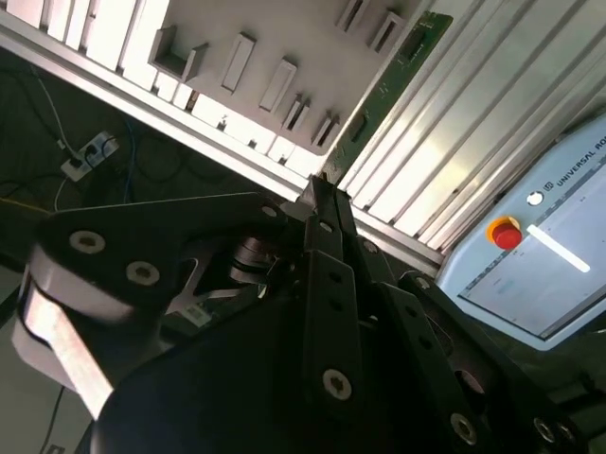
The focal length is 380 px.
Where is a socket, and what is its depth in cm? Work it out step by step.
Position in the image: (91, 155)
Edges: (82, 147), (96, 164)
Size in the image = sqrt((96 - 82)**2 + (164 - 147)**2) = 22 px
True size ~ 7.5 cm
Depth = focal length * true size / size in the image = 380 * 7.5 / 22 = 129.5 cm
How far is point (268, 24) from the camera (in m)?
0.359
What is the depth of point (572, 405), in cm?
185.3
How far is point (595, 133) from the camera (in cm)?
37.4
